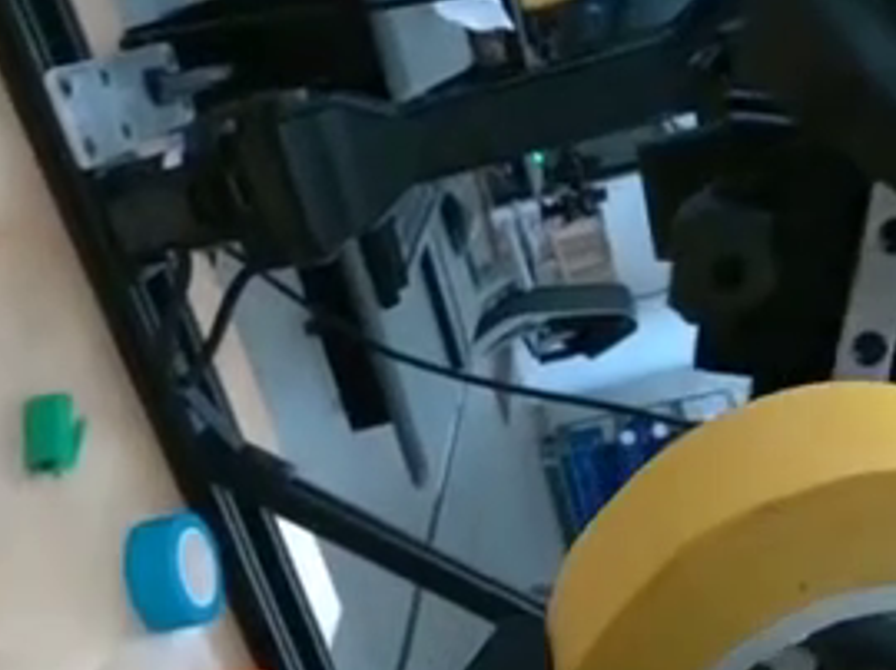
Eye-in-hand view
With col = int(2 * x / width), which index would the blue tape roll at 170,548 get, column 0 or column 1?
column 0

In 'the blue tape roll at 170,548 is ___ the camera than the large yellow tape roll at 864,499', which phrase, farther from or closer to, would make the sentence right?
farther from

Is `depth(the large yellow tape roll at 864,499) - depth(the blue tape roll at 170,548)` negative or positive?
negative

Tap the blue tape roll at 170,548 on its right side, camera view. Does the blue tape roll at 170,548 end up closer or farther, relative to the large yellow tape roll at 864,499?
farther

